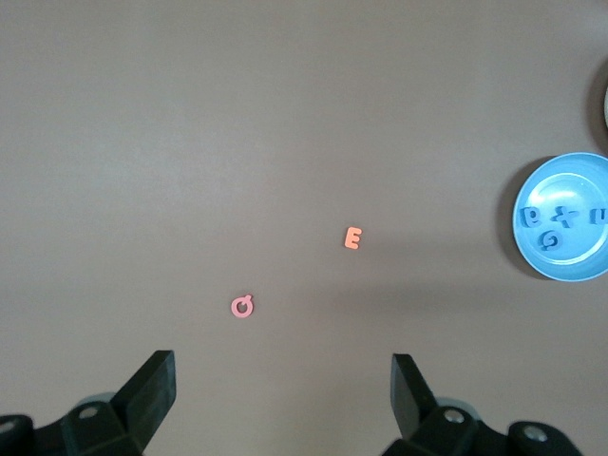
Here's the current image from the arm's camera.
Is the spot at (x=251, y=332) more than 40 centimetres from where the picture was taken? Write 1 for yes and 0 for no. 1
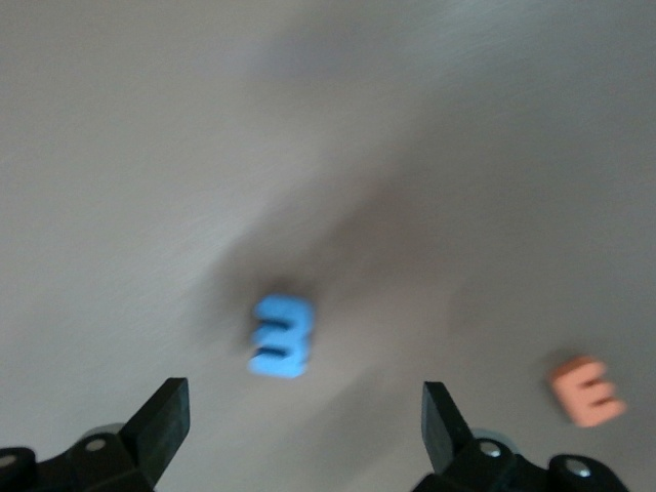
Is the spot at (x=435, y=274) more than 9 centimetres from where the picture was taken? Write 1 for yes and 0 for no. 1
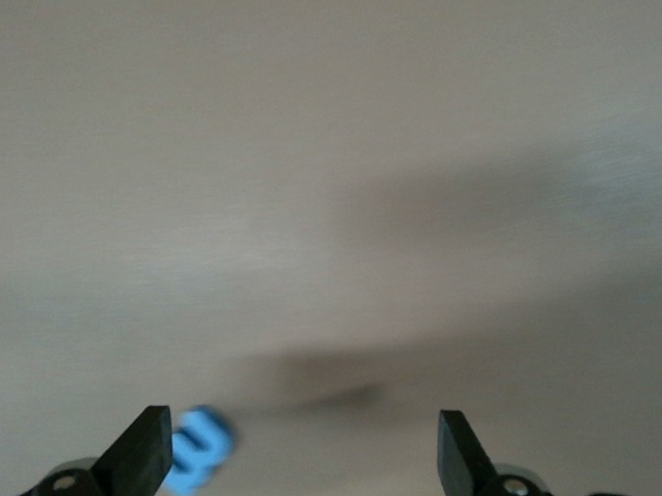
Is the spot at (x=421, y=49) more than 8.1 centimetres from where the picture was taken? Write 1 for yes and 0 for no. 1
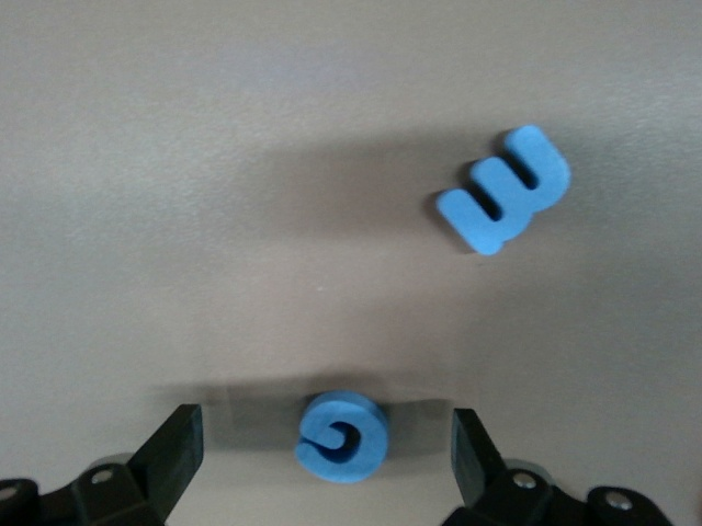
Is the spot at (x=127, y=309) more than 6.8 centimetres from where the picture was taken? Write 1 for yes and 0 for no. 1
